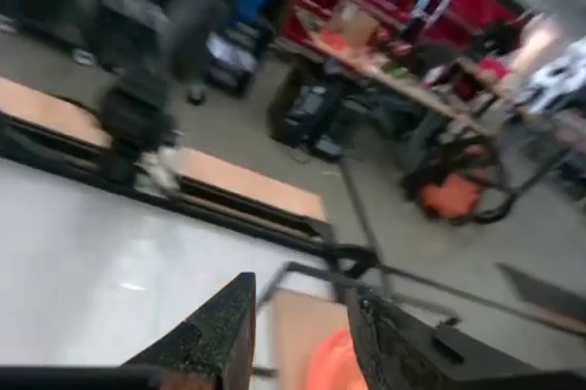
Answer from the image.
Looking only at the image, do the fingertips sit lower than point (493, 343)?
No.
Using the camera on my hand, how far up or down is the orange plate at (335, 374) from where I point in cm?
Down by 16.1cm.
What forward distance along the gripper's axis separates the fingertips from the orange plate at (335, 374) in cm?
~14.1cm.
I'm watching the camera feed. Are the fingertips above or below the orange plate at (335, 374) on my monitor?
Above.
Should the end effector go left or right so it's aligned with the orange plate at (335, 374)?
Right.
